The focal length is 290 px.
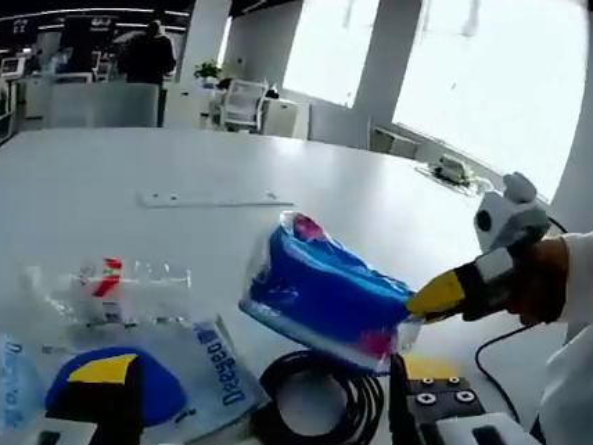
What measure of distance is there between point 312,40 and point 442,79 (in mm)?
2250

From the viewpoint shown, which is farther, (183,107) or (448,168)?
(183,107)

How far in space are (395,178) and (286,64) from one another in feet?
13.035

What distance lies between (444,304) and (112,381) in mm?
213

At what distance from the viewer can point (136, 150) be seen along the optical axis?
0.655 metres

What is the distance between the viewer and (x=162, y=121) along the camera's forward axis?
2781mm

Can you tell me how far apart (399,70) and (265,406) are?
309.6cm

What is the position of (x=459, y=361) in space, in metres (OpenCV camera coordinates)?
(0.209, 0.169, 0.297)

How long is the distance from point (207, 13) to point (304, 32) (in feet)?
7.227

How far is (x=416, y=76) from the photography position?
2467 mm

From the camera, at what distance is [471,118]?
206.6 cm

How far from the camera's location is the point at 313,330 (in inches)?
7.92

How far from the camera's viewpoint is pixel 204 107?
3.091m

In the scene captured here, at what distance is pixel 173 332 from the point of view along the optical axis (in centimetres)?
22.0

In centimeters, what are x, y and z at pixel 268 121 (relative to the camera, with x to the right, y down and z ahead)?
(-32.2, -121.0, 335.4)

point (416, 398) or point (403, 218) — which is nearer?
point (416, 398)

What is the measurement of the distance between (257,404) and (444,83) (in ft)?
9.364

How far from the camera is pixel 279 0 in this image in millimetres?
4256

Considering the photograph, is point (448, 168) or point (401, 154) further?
point (401, 154)

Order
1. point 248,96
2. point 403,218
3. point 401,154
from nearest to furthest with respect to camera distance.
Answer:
point 403,218 < point 401,154 < point 248,96

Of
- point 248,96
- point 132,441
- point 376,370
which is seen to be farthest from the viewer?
point 248,96

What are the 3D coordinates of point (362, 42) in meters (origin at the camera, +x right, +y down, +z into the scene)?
(0.835, -2.141, 2.971)

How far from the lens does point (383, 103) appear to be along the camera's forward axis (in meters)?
2.783
